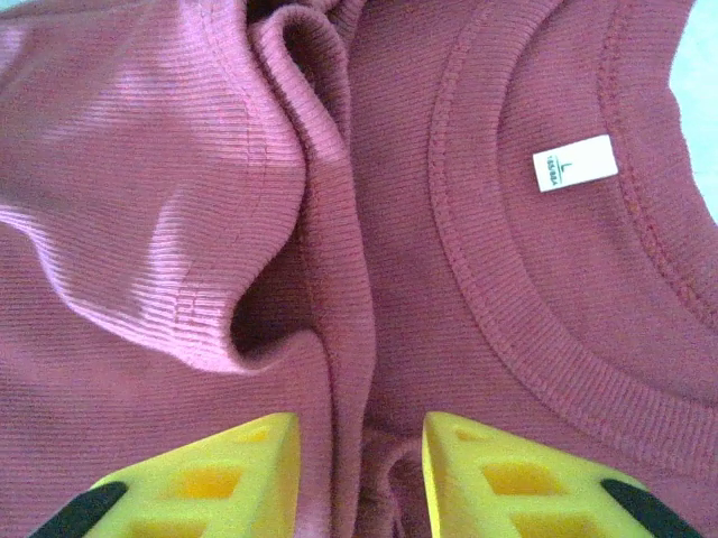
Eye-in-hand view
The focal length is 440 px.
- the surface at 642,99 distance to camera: 120 mm
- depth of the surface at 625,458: 121 mm
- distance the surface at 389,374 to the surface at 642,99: 105 mm
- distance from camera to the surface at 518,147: 126 mm
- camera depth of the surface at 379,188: 134 mm
